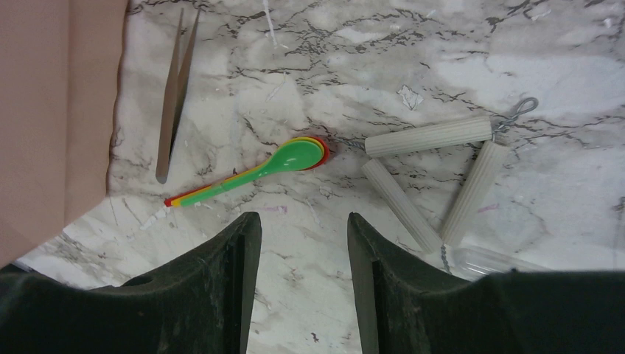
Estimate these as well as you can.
depth at the spot at pixel (222, 196) = 21.6 centimeters
the white ribbed triangle at (427, 136) camera distance = 14.7 centimeters
camera-nearest of the spot at pixel (445, 35) and the spot at pixel (287, 57) = the spot at pixel (445, 35)
closer to viewer the spot at pixel (453, 267) vs the spot at pixel (65, 217) = the spot at pixel (453, 267)
the spot at pixel (101, 94) distance to camera = 19.7 centimeters
dist the spot at pixel (445, 35) to the white ribbed triangle at (427, 136) = 4.3 centimeters
